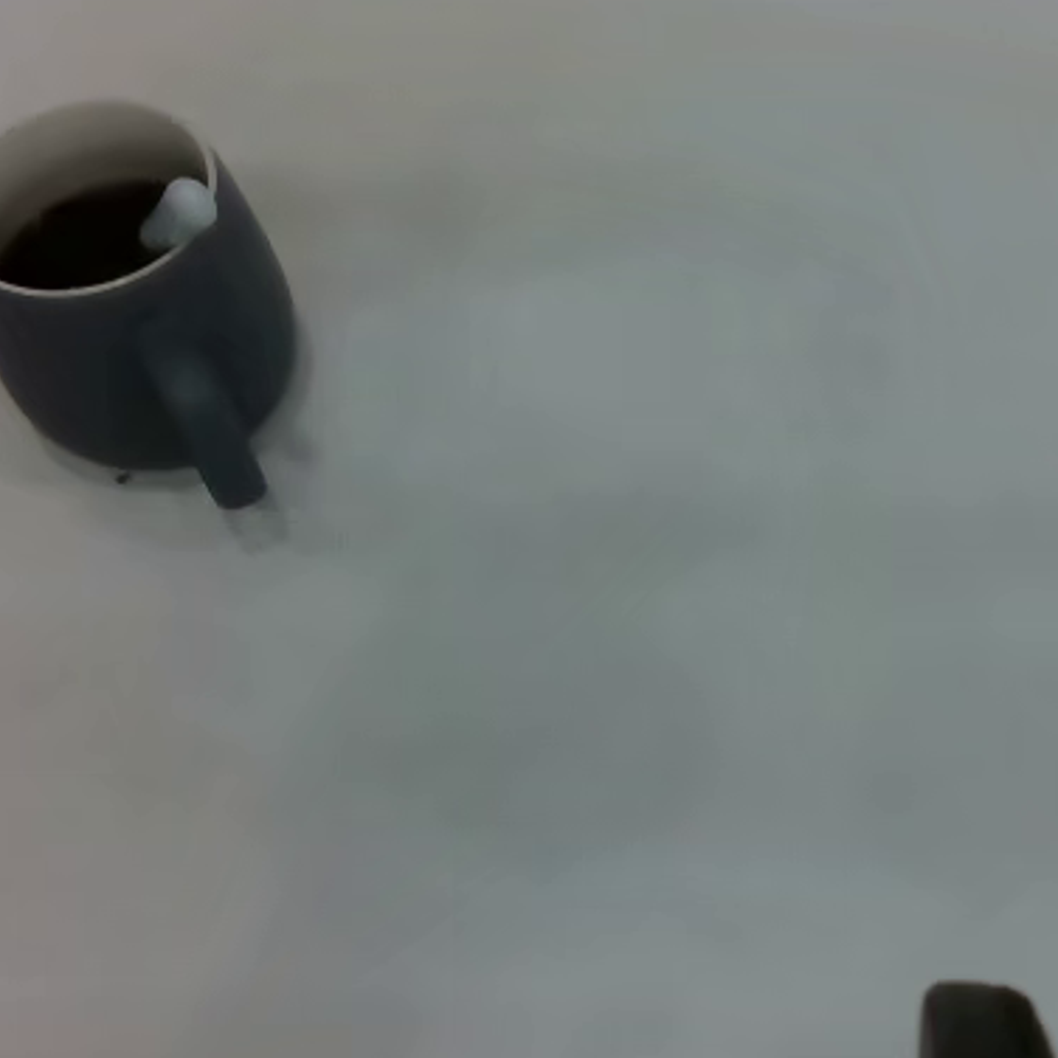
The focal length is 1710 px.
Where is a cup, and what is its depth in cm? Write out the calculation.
Pixel: (119, 299)
Edge pixels: (36, 115), (233, 508)
Apparent span = √((233 - 36)² + (508 - 115)²) = 440 px
Actual span ≈ 13.5 cm
Depth = focal length × actual span / apparent span = 1710 × 13.5 / 440 = 52.5 cm
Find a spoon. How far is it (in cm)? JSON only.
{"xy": [178, 218], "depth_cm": 50.8}
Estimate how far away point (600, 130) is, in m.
0.635
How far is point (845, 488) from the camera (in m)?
0.558
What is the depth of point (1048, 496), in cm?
55.6
